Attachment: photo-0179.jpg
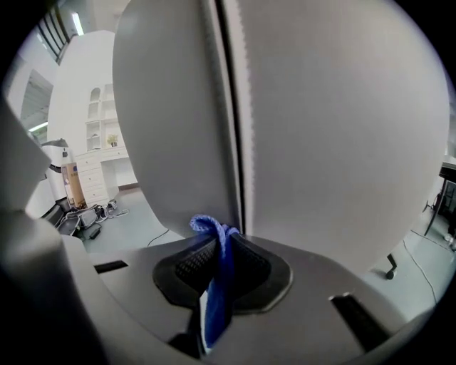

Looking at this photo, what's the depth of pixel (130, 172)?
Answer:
157.6 cm
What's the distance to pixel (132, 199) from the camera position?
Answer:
121.8 cm
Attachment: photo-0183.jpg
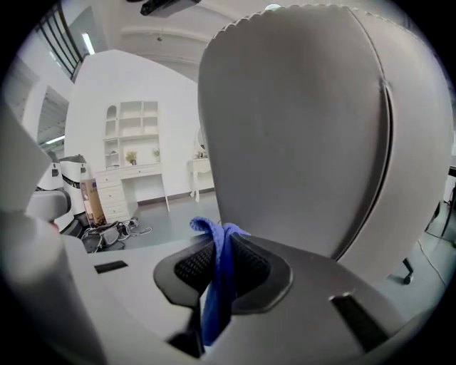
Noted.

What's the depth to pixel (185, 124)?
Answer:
199.8 cm
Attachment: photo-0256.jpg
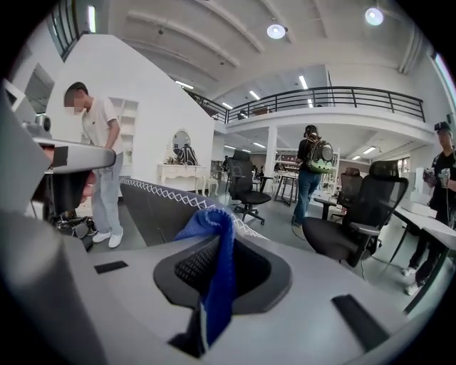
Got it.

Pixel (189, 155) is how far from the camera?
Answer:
207.5 cm
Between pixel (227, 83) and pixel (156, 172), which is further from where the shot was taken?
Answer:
pixel (227, 83)
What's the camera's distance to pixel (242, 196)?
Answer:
145.9 cm
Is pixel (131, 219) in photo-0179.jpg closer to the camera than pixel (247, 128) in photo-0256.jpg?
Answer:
yes
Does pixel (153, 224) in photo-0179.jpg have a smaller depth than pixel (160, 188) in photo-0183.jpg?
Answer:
yes
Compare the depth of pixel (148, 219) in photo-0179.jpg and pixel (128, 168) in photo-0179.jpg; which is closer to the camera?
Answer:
pixel (148, 219) in photo-0179.jpg
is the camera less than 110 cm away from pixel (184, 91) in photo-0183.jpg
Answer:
no
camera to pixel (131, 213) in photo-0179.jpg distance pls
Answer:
93.9 cm
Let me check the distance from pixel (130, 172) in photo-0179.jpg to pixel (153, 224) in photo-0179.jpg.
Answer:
146.4 cm
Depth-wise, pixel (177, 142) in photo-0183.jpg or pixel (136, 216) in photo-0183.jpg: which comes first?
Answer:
pixel (136, 216) in photo-0183.jpg
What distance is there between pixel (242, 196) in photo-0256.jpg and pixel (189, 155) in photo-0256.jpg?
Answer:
135.9 cm
